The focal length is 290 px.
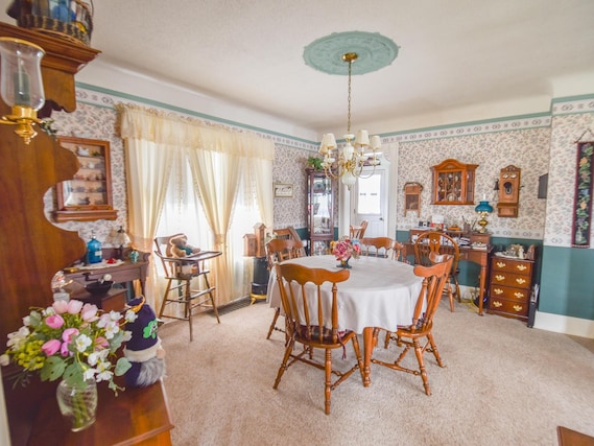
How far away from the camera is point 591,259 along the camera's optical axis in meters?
3.02

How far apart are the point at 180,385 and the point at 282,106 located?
345 centimetres

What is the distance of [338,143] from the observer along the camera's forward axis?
5.39 meters

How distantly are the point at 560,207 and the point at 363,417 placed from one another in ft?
10.1

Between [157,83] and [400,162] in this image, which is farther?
[400,162]

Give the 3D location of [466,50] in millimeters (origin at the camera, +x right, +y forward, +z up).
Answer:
(1460, 2482, 1484)

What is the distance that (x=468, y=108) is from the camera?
4.07 m

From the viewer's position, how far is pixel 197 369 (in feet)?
8.27

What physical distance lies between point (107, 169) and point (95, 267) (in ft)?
3.19

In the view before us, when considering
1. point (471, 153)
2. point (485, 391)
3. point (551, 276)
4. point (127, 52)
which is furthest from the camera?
point (471, 153)

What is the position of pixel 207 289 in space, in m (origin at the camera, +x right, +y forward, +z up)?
(-1.05, 3.49, -0.79)

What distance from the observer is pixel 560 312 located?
3.18 m

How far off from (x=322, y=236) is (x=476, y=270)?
8.00 ft

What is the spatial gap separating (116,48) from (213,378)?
290 cm

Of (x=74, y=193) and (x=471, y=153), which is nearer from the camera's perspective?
(x=74, y=193)

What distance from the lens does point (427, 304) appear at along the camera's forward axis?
2.19 metres

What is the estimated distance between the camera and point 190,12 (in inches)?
80.7

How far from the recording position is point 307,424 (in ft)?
6.19

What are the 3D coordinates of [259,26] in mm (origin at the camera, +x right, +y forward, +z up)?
(-278, 2205, 1468)

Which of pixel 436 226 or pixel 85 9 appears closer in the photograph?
pixel 85 9

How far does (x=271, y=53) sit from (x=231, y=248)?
2.49 m

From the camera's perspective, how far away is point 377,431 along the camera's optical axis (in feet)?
5.94

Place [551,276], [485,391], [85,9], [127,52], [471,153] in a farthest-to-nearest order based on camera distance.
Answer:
[471,153] → [551,276] → [127,52] → [485,391] → [85,9]
